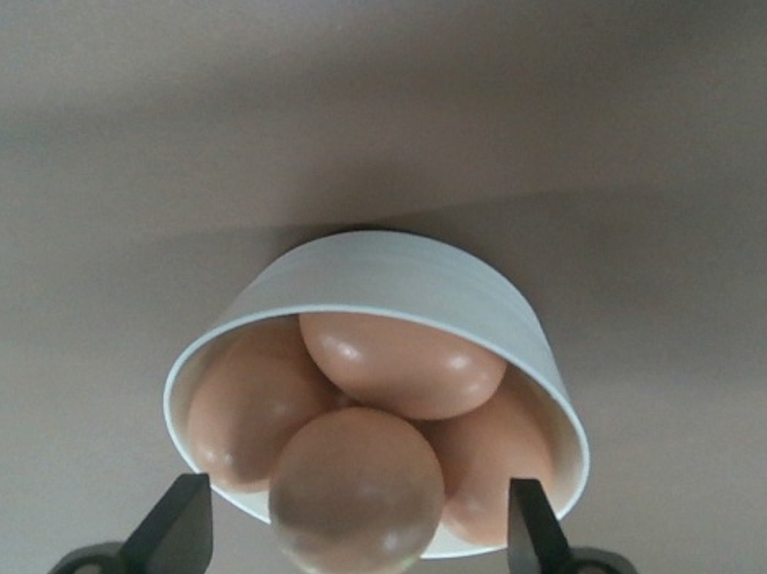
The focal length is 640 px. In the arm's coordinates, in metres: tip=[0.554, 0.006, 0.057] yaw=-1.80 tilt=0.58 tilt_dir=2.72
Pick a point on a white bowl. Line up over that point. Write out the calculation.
White bowl: pixel (386, 273)
Spot straight below the gripper: (364, 502)
Offset right in the image ≈ 0.003 m
Offset up in the image ≈ 0.053 m
Image right, in the arm's axes = (cos(yaw), sin(yaw)) = (cos(-1.80), sin(-1.80)) = (-0.227, -0.974)
Image up, in the arm's axes = (-sin(yaw), cos(yaw)) = (0.974, -0.227)
Move = offset right × image right + offset up × image up = 0.003 × (-0.227, -0.974) + 0.053 × (0.974, -0.227) = (0.051, -0.015) m
Target = tip + move = (0.554, 0.006) + (0.051, -0.015) = (0.605, -0.009) m
Length of the move = √(0.051² + (-0.015)²) = 0.053 m
Lined up before the move (within 0.02 m)? 0.053 ≥ 0.02, so no
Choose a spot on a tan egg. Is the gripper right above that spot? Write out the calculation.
Tan egg: pixel (419, 372)
Spot straight below the gripper: (364, 502)
Offset right in the image ≈ 0.013 m
Offset up in the image ≈ 0.033 m
Image right, in the arm's axes = (cos(yaw), sin(yaw)) = (cos(-1.80), sin(-1.80)) = (-0.227, -0.974)
Image up, in the arm's axes = (-sin(yaw), cos(yaw)) = (0.974, -0.227)
Move = offset right × image right + offset up × image up = 0.013 × (-0.227, -0.974) + 0.033 × (0.974, -0.227) = (0.029, -0.020) m
Target = tip + move = (0.554, 0.006) + (0.029, -0.020) = (0.583, -0.014) m
Length of the move = √(0.029² + (-0.020)²) = 0.035 m
Lined up (within 0.02 m)? 0.035 ≥ 0.02, so no
